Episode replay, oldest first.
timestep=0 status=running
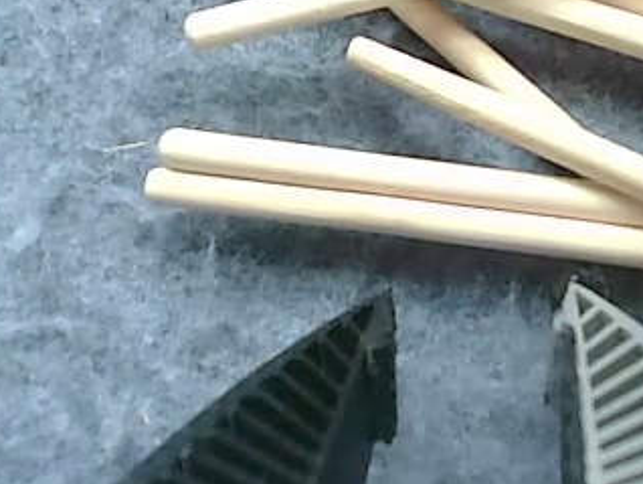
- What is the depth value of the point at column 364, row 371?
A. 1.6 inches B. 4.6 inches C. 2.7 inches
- B
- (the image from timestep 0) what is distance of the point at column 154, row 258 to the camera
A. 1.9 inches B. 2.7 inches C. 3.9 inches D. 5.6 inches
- D
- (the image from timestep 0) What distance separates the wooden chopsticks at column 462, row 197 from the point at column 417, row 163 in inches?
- 0.3 inches
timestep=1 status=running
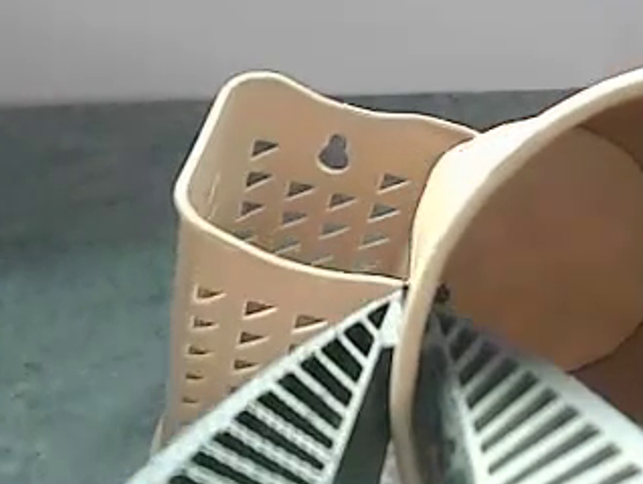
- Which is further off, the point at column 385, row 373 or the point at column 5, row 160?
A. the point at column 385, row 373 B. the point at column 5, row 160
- B
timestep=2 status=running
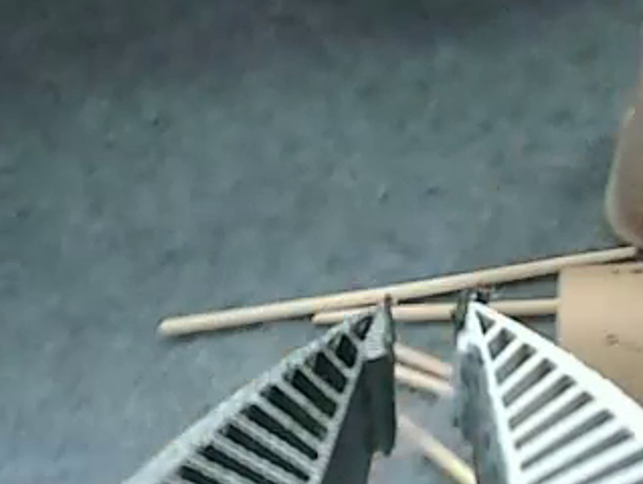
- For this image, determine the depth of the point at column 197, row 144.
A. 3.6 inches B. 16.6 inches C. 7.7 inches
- B
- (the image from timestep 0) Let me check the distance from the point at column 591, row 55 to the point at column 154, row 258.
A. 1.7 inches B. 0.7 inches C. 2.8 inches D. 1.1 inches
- C
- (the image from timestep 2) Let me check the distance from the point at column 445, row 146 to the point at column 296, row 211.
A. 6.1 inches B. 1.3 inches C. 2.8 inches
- C
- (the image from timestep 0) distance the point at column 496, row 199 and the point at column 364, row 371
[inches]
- 1.2 inches
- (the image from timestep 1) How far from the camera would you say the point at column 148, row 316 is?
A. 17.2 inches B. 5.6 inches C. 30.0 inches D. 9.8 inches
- A
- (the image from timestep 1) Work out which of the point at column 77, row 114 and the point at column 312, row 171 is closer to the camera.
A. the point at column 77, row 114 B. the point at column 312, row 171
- B
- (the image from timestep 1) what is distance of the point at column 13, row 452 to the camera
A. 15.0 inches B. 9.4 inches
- A
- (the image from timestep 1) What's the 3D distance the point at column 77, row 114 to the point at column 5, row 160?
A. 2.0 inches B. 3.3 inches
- A
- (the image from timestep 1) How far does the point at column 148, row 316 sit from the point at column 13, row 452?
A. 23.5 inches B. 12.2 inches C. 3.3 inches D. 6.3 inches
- C
